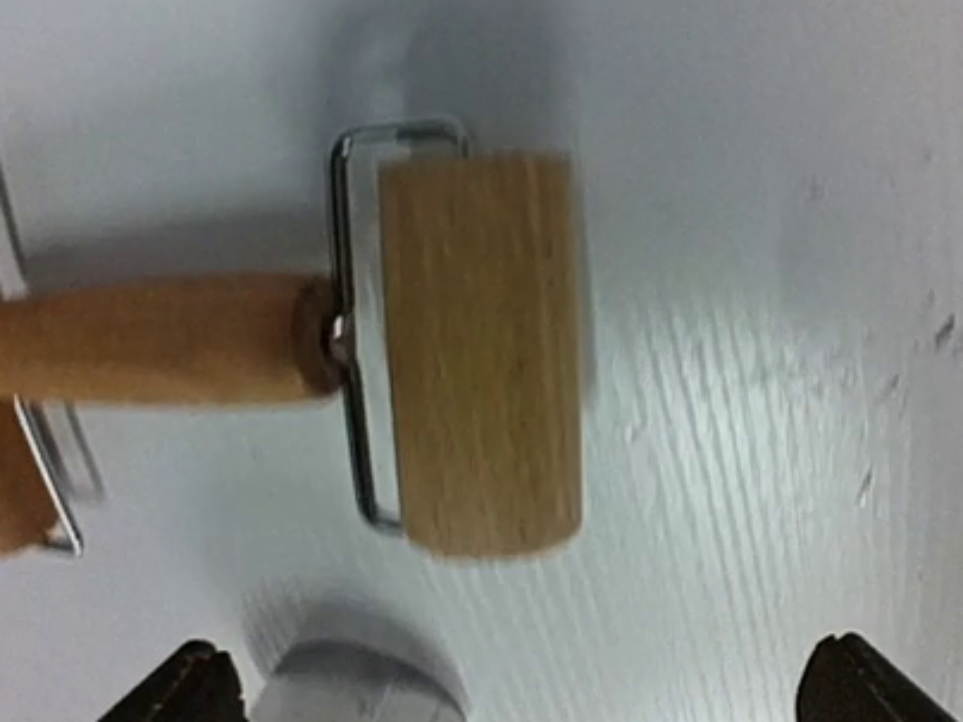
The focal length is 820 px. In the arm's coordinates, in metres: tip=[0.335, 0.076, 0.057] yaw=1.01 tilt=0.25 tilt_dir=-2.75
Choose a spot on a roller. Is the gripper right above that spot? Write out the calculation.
Roller: pixel (480, 232)
Going straight down, the gripper lands at: (588, 523)
Gap right in the picture ≈ -0.016 m
Gap up in the picture ≈ 0.046 m
Picture right, in the arm's axes = (cos(yaw), sin(yaw)) = (cos(1.01), sin(1.01)) = (0.532, 0.847)
Picture up, in the arm's axes = (-sin(yaw), cos(yaw)) = (-0.847, 0.532)
Move = gap right · picture right + gap up · picture up = -0.016 · (0.532, 0.847) + 0.046 · (-0.847, 0.532) = (-0.047, 0.011) m
Target = tip + move = (0.335, 0.076) + (-0.047, 0.011) = (0.288, 0.087) m
Length of the move = √((-0.047)² + 0.011²) = 0.048 m
Lined up (within 0.02 m)? 0.048 ≥ 0.02, so no
